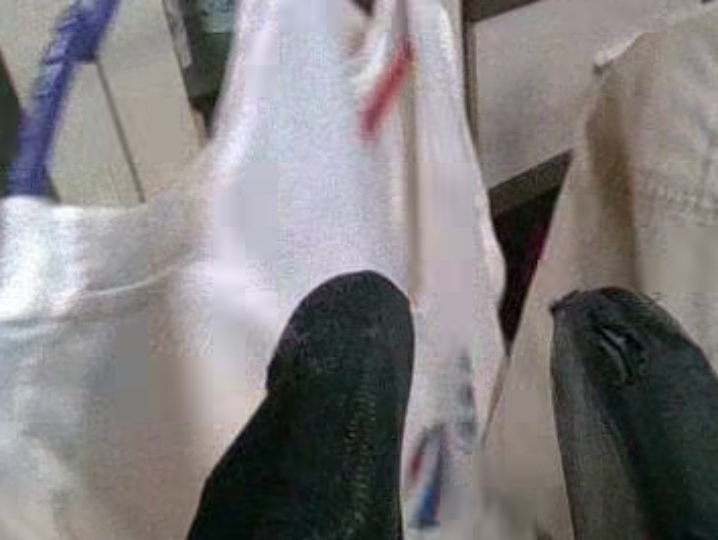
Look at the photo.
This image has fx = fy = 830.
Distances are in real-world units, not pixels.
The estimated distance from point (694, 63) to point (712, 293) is 3.5 inches.
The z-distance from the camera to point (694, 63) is 12.1 inches.
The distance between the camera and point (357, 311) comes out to 3.5 inches.
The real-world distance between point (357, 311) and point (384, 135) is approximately 7.9 inches.
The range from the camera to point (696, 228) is 12.0 inches.
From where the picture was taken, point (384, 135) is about 11.2 inches away.
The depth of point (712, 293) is 12.4 inches.
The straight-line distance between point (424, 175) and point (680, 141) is 3.8 inches.
